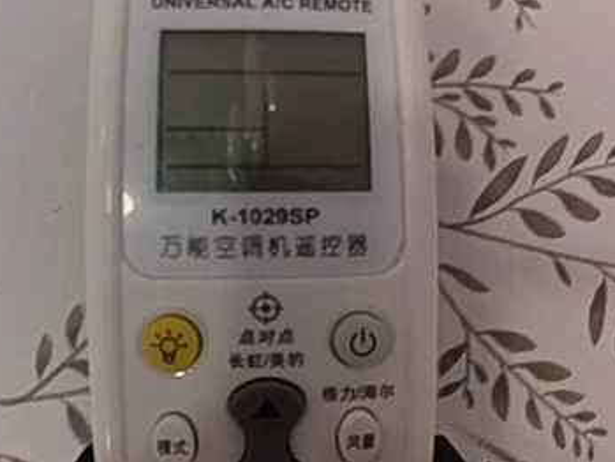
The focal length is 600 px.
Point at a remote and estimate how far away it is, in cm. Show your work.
Pixel: (261, 157)
Endpoints: (87, 262), (436, 262)
Apparent size = 436 − 87 = 349 px
Physical size ≈ 4.8 cm
Depth = focal length × physical size / apparent size = 600 × 4.8 / 349 = 8.3 cm
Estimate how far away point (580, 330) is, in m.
0.102
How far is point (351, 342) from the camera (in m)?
0.077
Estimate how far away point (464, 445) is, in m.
0.100
